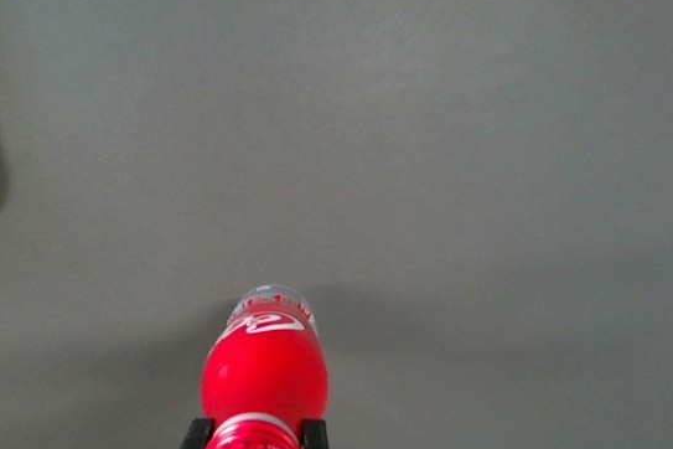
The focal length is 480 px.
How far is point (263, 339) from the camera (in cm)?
17.8
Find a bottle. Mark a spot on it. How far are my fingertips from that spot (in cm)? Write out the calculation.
Where the fingertips would meet: pixel (252, 446), depth ≈ 15.5 cm
Bottle: pixel (264, 375), depth ≈ 15.9 cm
Ahead = object depth − fingertip depth = 15.9 − 15.5 = 0.4 cm
Right of the fingertips ≈ 0.4 cm
Down from the fingertips ≈ -2.2 cm
Distance = √(ahead² + right² + down²) = √(0.4² + 0.4² + (-2.2)²) = 2.3 cm
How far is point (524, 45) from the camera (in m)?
0.325
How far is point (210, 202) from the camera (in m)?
0.341
